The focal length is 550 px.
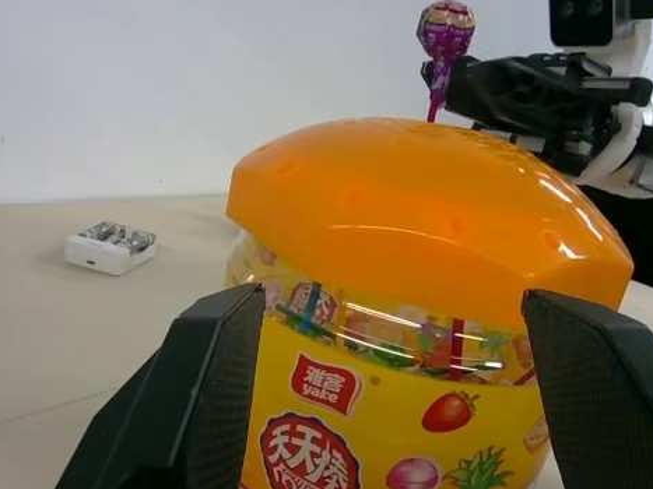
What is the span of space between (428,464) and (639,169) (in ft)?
0.83

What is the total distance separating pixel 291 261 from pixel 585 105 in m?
0.19

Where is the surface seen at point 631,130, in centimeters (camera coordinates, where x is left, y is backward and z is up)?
(-15.7, -27.8, 5.9)

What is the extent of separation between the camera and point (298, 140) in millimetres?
165

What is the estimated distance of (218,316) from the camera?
0.259 ft

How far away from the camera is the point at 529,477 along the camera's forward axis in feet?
0.52

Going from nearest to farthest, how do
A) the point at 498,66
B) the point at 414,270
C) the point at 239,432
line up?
the point at 239,432, the point at 414,270, the point at 498,66

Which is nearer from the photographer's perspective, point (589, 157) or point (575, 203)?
point (575, 203)

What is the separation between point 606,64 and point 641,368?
0.27m

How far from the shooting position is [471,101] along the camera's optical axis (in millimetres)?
250

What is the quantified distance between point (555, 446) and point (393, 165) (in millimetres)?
79

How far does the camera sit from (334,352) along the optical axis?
0.14 metres

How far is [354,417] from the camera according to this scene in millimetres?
140

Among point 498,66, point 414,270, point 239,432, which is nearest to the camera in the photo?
point 239,432

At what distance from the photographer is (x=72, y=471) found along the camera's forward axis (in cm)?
6.1

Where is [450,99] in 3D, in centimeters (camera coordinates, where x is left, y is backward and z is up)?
(-5.6, -25.0, 6.5)

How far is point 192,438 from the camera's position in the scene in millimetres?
62

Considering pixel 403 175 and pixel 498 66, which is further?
pixel 498 66

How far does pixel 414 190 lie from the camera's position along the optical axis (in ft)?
0.43

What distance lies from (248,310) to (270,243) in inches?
1.97

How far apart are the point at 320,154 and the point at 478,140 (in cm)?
6.0

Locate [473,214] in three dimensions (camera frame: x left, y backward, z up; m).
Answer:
(-0.034, -0.128, 0.007)
